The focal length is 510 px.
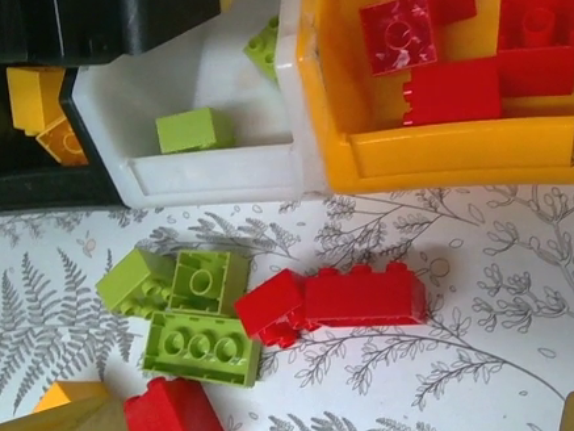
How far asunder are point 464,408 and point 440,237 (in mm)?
78

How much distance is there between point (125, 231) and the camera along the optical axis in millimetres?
328

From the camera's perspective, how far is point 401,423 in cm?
22.3

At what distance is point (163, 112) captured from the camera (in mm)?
307

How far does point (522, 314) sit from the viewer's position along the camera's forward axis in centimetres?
21.4

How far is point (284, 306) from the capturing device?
0.757ft

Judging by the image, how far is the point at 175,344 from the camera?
27.8cm

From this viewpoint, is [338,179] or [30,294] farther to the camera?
[30,294]

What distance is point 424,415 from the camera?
0.22 metres

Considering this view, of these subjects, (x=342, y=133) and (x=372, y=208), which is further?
(x=372, y=208)

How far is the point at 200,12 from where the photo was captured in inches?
6.96

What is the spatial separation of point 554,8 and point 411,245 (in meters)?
0.12

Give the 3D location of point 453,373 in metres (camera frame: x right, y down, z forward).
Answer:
(0.074, 0.070, 0.219)

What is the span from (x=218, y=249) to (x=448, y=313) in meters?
0.13

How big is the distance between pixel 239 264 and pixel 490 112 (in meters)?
0.14

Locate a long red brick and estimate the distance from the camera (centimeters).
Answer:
(360, 297), 21.6 centimeters

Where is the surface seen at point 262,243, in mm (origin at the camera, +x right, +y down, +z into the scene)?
(-13, 15, 283)

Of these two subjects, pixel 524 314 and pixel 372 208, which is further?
pixel 372 208

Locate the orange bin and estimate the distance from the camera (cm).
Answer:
(466, 151), 20.7 cm
